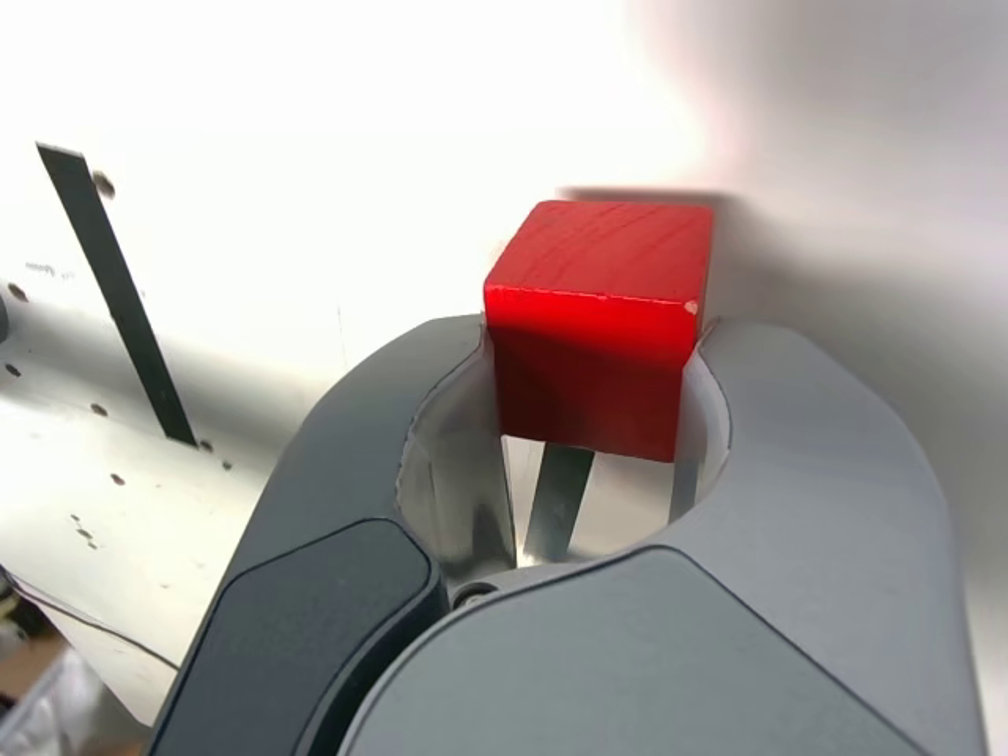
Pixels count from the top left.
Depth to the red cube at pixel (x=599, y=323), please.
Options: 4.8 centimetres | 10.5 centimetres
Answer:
10.5 centimetres
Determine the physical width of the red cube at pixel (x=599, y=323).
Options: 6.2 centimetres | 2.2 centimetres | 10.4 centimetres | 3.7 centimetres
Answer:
3.7 centimetres
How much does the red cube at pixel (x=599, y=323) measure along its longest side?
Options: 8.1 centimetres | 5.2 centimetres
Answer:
5.2 centimetres
